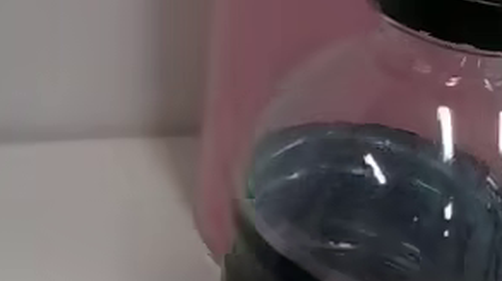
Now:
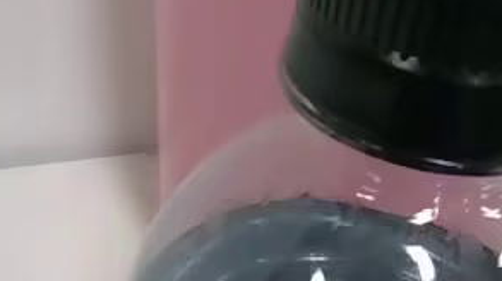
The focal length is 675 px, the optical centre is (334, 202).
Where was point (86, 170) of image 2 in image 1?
[125, 145]
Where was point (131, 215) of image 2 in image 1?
[166, 182]
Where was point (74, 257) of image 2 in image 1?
[120, 214]
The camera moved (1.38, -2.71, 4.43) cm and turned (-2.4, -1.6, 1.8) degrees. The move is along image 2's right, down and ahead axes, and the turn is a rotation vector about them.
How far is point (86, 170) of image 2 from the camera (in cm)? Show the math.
Match in image 1: (125, 145)
Lens distortion: small
With the camera's turn undone = (125, 145) rotated by (2.4, 1.6, -1.8) degrees = (143, 123)
Disparity in x = 143 - 86 = 57 px
Pixels from centre = 143 - 334 = -191 px
Depth = (focal length × move right - pixels from centre × move ahead) / disparity = (675 × 1.38 - (-191) × 4.43) / 57 = (931.5 - (-846.13)) / 57 = 1777.63 / 57 = 31.2 cm
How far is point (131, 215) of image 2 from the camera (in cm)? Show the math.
Match in image 1: (166, 182)
Lens distortion: small
With the camera's turn undone = (166, 182) rotated by (2.4, 1.6, -1.8) degrees = (185, 159)
Disparity in y = 159 - 215 = -56 px
Pixels from centre = 159 - 202 = -43 px
Depth = (focal length × move down - pixels from centre × move ahead) / disparity = (675 × (-2.71) - (-43) × 4.43) / (-56) = (-1829.25 - (-190.49)) / (-56) = -1638.76 / (-56) = 29.3 cm
